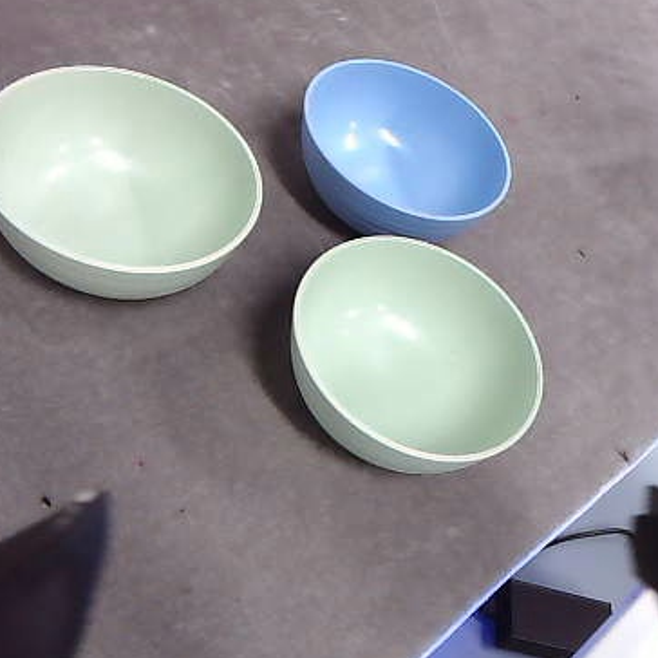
<question>how should u move the fingers to reach the top green bowl seen at x=116, y=179 (side, height, depth)
I need it in mm. Format: JSON Count right and down and forward as positive.</question>
<answer>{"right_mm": -143, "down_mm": -2, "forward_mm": 343}</answer>
